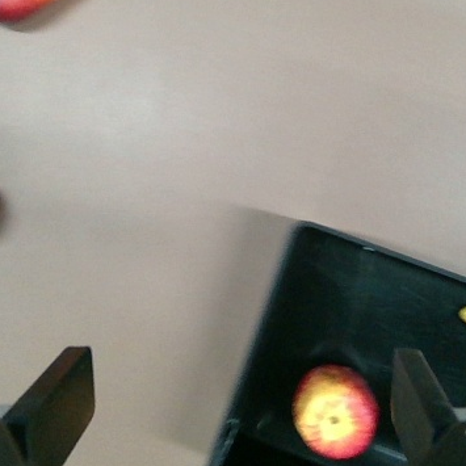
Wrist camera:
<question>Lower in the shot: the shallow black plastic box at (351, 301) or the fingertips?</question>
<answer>the fingertips</answer>
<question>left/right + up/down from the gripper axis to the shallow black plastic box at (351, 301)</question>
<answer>0.084 m right / 0.082 m down</answer>
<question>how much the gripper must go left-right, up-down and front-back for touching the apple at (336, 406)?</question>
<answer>0.063 m right / 0.151 m down / 0.254 m forward</answer>
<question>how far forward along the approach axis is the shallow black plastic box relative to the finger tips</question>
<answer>0.326 m</answer>
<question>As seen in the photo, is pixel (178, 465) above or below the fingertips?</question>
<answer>below</answer>
